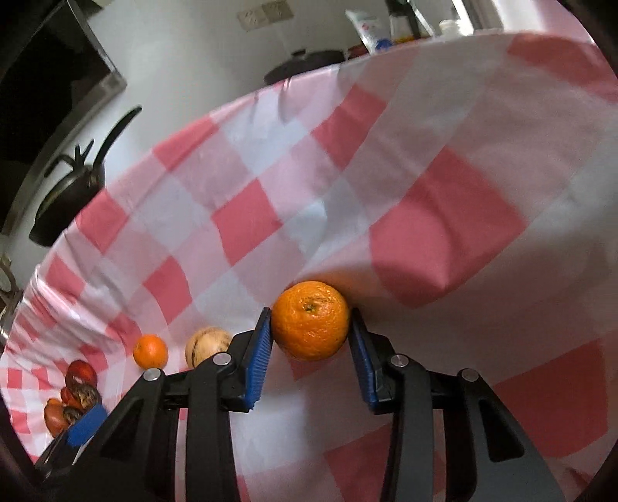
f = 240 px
depth of the point located at (206, 345)
Use a full sentence.
Judging by eye, the point located at (206, 345) is 14.6 cm from the camera.
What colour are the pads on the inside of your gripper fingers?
The pads are blue.
how far away is the red-checked tablecloth located at (247, 228) from the orange mandarin located at (311, 319)
Use a full sentence.
The orange mandarin located at (311, 319) and the red-checked tablecloth located at (247, 228) are 11.4 cm apart.
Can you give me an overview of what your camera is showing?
My gripper is holding an orange citrus fruit between its two fingers, over a checked cloth. Several other fruit-like items lie on the cloth to the left. Behind them are some dark pans and a pale wall.
From this vantage point, how far off is the red-checked tablecloth located at (247, 228)? Use a full sentence.
The distance between the lens and the red-checked tablecloth located at (247, 228) is 18.7 cm.
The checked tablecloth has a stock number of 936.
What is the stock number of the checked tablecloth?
It is 936.
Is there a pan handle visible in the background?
Yes, there is.
Please determine how far apart the point located at (206, 345) and point (326, 74) are. Use a full sentence.
A string stretched from the point located at (206, 345) to point (326, 74) would measure 22.6 cm.
